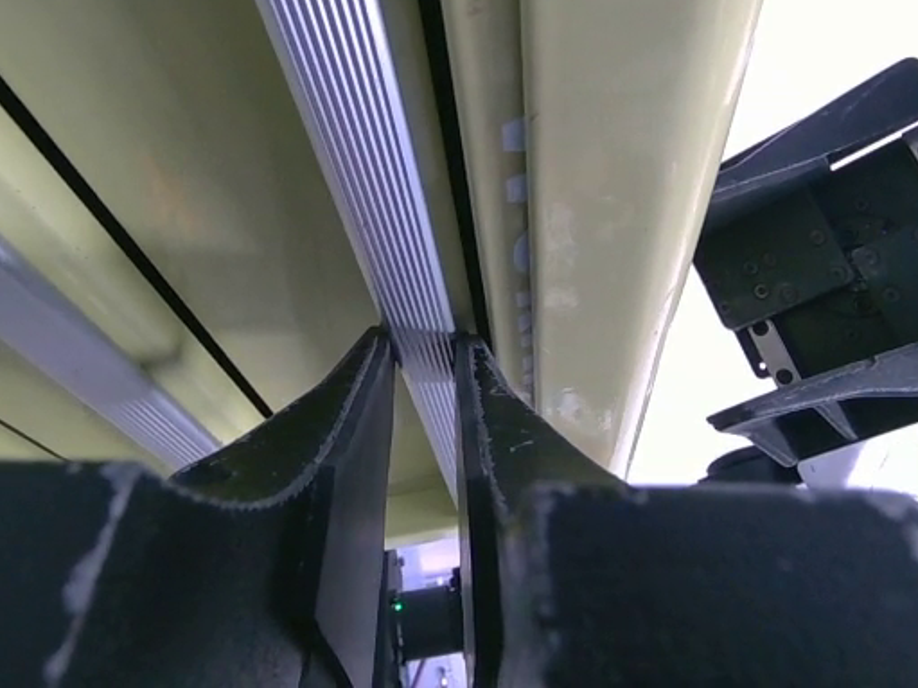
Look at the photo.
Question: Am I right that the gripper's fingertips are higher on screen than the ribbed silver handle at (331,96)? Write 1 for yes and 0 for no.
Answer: 0

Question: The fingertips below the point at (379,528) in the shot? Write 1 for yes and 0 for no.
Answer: 0

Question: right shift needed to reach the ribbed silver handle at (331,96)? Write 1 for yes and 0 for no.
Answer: 0

